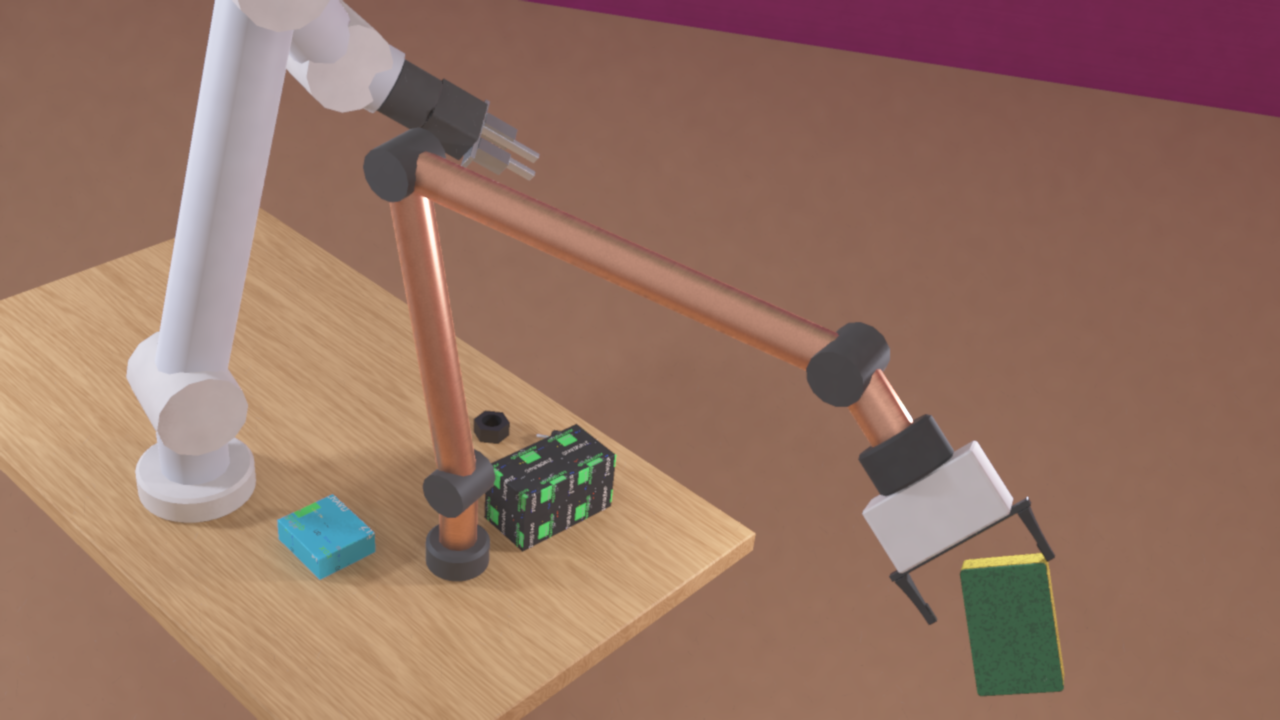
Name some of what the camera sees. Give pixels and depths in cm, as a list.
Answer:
- nut (491,427): 172.5 cm
- sponge (1012,625): 117.1 cm

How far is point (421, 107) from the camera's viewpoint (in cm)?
155.2

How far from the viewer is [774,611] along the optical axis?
2.437 metres

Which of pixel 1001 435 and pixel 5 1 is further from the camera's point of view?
pixel 5 1

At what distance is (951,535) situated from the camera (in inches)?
46.04

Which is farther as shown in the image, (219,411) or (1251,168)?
(1251,168)

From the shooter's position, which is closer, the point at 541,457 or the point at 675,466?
the point at 541,457

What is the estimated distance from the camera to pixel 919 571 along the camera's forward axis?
255.2cm

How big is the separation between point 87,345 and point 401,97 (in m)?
0.590

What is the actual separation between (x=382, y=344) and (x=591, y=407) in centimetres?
101.7

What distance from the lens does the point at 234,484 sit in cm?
157.7

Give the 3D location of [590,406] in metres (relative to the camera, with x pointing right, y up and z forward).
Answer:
(-0.099, -0.093, 2.864)

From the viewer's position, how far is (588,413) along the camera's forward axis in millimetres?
2844

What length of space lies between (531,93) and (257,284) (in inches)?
85.82

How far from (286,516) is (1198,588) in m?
1.753

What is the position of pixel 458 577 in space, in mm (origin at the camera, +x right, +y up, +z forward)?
(-194, -233, 1526)

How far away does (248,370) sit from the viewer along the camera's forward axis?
71.19 inches

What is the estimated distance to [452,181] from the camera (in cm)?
128.7
